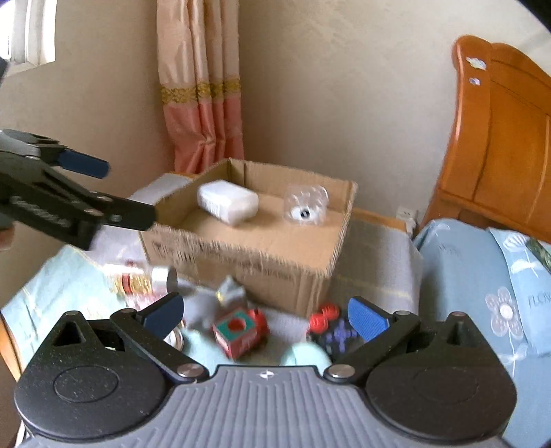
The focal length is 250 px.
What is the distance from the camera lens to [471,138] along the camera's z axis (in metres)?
0.52

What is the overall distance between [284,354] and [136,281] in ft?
0.64

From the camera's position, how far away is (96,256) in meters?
0.35

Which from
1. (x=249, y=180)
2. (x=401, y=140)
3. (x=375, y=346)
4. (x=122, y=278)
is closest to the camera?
(x=375, y=346)

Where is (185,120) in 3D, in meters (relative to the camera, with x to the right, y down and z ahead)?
(-0.246, -0.350, 0.691)

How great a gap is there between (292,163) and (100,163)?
88.3 cm

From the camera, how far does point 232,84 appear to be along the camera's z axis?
0.70m

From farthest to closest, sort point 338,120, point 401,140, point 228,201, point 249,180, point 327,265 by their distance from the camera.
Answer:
point 338,120, point 401,140, point 249,180, point 228,201, point 327,265

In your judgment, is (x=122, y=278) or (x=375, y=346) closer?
(x=375, y=346)

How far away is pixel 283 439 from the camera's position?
0.118 feet

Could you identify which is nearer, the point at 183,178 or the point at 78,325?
the point at 78,325

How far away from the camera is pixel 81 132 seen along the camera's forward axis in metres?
0.49

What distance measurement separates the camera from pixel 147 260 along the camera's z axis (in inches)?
13.62

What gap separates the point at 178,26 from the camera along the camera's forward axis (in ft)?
1.60

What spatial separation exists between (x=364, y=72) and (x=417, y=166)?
1.272ft

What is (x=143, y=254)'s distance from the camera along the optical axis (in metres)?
0.37

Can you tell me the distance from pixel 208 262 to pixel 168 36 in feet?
2.19

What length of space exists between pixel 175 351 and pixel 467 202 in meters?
0.84

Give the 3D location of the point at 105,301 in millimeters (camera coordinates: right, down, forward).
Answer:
(-220, 88, 292)

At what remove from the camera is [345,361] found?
0.199 feet

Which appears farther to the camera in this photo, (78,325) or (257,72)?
(257,72)

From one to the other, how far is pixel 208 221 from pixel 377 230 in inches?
11.65

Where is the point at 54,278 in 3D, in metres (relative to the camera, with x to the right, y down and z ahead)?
(-0.345, 0.068, 0.307)
